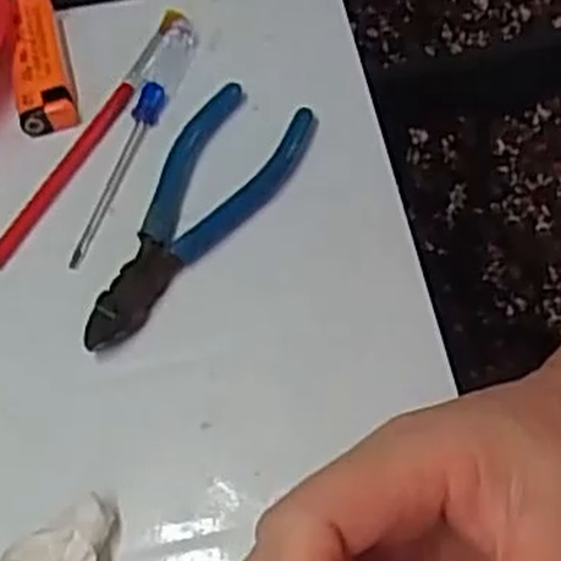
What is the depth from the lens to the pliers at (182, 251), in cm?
36.9
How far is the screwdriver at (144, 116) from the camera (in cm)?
39.6
